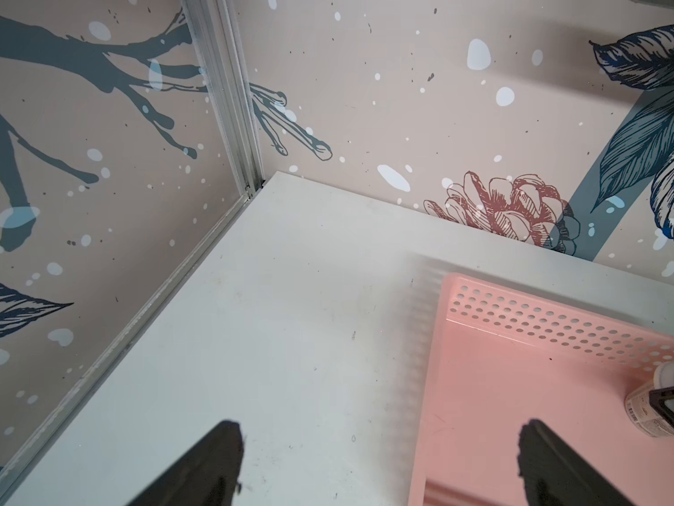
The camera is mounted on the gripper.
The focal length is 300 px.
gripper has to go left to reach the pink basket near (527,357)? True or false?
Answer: false
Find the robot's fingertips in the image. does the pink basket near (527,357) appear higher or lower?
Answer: higher
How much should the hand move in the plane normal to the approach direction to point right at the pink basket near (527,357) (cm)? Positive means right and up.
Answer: 19.1, -19.5
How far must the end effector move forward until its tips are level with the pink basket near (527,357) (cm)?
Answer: 23.4
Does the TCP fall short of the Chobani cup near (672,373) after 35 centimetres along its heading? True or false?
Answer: false
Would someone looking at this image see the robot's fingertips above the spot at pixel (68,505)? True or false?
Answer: true
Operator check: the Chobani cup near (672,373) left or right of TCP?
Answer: right
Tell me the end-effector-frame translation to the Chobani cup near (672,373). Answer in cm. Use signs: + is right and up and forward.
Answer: 30.6, -15.3, 16.8
